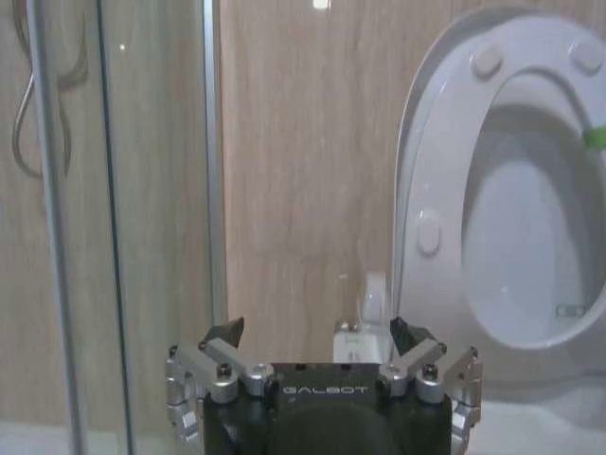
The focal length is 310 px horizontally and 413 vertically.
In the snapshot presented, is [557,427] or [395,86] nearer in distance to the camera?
[557,427]

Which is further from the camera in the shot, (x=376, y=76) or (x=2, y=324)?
(x=2, y=324)

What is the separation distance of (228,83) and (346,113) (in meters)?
0.337

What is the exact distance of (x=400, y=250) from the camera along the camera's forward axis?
46.0 cm

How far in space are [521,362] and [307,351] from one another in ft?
1.821

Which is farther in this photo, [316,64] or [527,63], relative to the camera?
[316,64]

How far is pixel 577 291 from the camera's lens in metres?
0.503

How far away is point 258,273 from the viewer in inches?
35.68

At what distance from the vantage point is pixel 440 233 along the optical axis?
46.2 cm

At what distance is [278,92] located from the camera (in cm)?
86.8

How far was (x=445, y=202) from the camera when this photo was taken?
467 mm

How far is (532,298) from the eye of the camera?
0.519 meters

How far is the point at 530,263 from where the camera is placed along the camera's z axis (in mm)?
523

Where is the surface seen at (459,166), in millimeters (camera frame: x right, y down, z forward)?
(230, -73, 466)

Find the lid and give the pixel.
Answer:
(529, 246)

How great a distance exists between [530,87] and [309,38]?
0.551m

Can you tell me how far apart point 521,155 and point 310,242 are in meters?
0.518

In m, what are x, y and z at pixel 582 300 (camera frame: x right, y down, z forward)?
(0.448, 0.085, 0.499)
